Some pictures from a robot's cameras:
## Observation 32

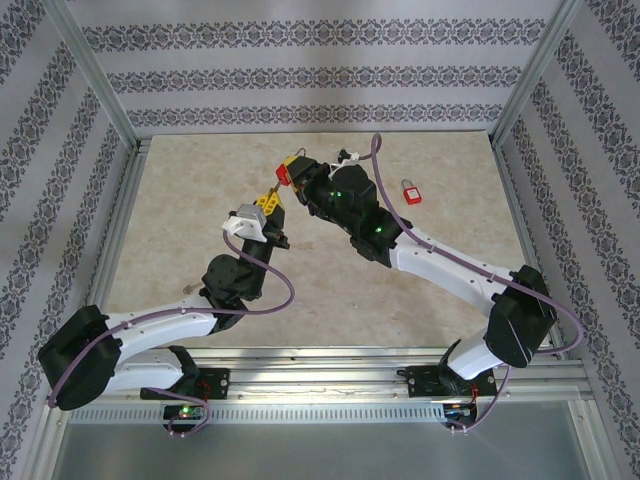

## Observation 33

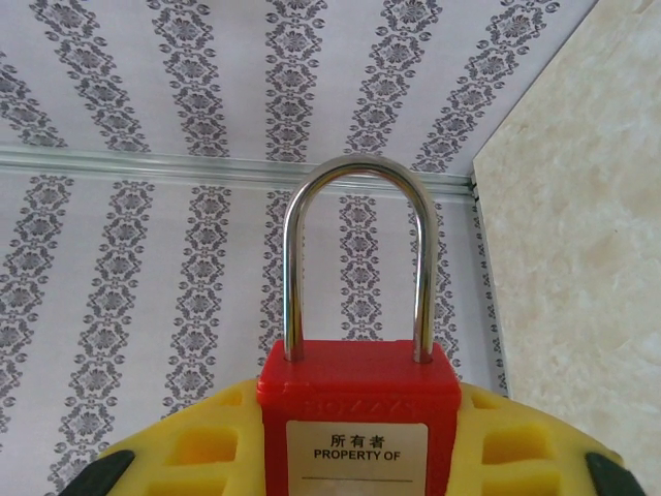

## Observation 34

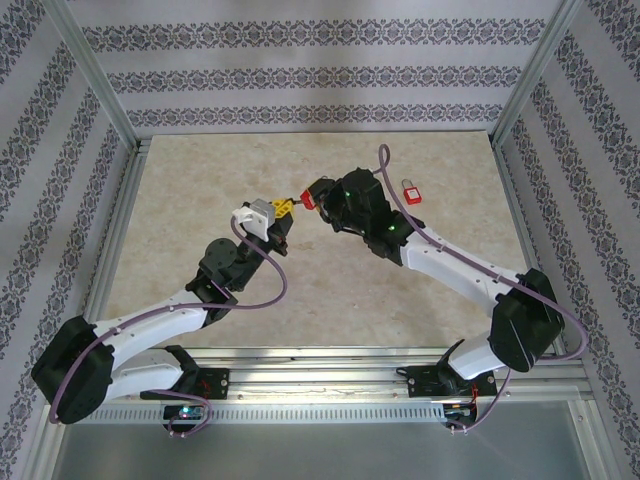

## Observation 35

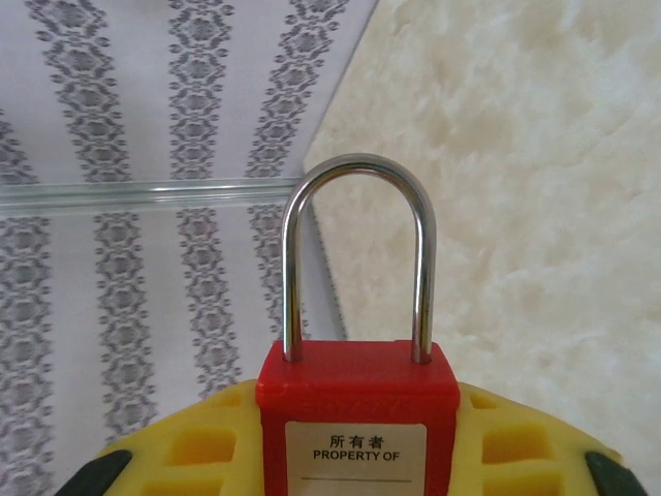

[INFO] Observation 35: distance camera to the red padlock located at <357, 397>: 0.076 m
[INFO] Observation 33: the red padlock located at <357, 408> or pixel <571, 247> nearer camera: The red padlock located at <357, 408>
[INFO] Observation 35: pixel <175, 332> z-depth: 0.667 m
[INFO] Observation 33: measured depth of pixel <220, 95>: 0.592 m
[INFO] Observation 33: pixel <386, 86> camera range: 0.582 m
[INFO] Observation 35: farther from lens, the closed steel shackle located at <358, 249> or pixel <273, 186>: Pixel <273, 186>
